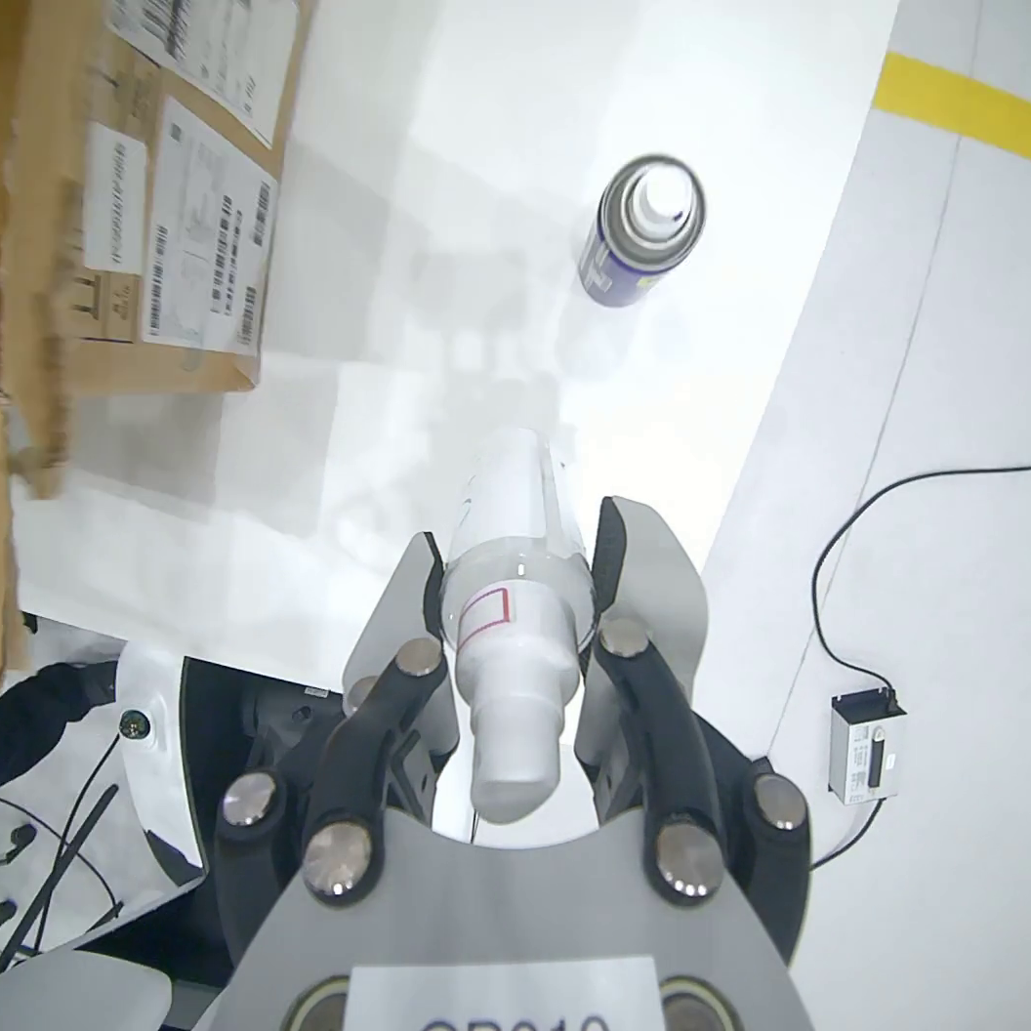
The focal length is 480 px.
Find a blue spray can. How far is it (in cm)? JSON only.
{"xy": [644, 233], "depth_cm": 18.9}
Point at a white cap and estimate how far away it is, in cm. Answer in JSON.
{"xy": [511, 597], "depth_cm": 9.5}
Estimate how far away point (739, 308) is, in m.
0.298
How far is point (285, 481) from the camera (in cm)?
32.9
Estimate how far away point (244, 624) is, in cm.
36.0
